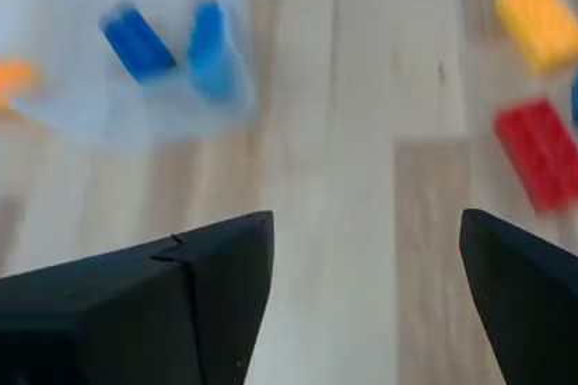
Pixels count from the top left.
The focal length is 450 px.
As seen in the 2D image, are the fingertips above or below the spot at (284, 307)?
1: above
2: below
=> 1
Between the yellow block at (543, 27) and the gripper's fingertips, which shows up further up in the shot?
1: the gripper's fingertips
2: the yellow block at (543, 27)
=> 2
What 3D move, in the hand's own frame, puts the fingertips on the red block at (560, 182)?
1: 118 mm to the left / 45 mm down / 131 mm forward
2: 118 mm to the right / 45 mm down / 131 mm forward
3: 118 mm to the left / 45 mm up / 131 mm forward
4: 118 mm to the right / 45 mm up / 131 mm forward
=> 2
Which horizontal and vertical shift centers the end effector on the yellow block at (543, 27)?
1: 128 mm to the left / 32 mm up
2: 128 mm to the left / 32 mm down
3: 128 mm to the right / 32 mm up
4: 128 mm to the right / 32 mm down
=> 3
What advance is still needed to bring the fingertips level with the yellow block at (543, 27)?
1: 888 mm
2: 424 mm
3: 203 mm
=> 3
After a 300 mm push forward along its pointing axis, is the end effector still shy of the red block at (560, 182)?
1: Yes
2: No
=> 2
